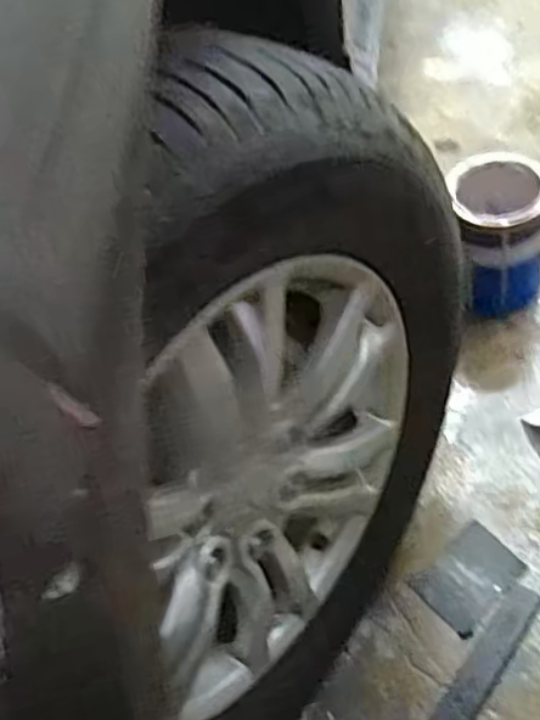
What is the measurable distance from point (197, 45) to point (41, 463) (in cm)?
29.0

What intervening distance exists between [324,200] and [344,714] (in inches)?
26.24

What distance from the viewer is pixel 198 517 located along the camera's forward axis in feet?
2.140

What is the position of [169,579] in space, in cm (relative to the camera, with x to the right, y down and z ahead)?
(-8.5, 19.5, 64.1)

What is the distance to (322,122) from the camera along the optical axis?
54.3cm

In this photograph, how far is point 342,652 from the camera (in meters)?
0.949

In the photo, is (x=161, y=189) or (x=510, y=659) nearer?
(x=161, y=189)

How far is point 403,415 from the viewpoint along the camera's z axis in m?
0.864

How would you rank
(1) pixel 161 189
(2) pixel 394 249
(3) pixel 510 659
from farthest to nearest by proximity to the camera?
(3) pixel 510 659 > (2) pixel 394 249 > (1) pixel 161 189

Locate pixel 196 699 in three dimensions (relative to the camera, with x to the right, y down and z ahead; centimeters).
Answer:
(-7.3, 34.6, 72.2)

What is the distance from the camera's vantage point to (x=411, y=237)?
2.289 ft

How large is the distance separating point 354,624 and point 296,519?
217mm

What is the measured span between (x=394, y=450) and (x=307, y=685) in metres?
0.334

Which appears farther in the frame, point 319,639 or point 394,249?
point 319,639

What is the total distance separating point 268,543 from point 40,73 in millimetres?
496

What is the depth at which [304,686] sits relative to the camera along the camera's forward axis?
91.6 centimetres

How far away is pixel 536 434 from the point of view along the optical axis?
323 millimetres

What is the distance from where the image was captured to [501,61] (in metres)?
1.799

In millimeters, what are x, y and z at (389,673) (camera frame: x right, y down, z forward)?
(159, 417, 916)

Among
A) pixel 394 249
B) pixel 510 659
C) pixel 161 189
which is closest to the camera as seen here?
pixel 161 189

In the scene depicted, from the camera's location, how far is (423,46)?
1897 mm

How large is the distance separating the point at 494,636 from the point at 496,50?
1.449m
